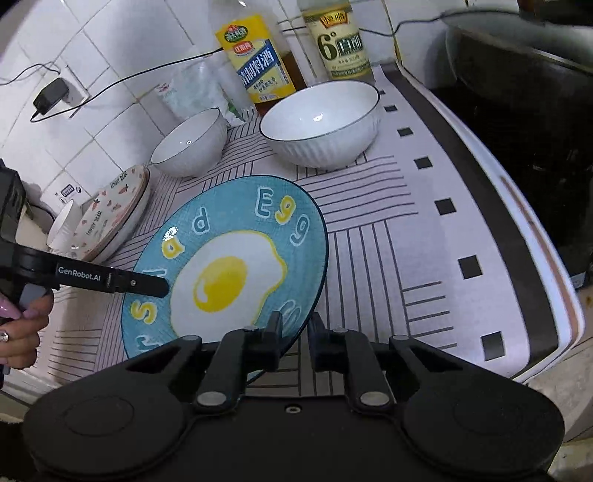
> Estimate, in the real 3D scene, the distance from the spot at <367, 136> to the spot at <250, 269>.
~15.3 centimetres
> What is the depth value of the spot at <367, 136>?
~21.7 centimetres
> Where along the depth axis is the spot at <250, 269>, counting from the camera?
~23.1 centimetres
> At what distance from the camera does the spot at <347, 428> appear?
~4.9 centimetres
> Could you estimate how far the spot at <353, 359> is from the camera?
~7.7 centimetres
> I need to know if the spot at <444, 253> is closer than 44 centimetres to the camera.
yes
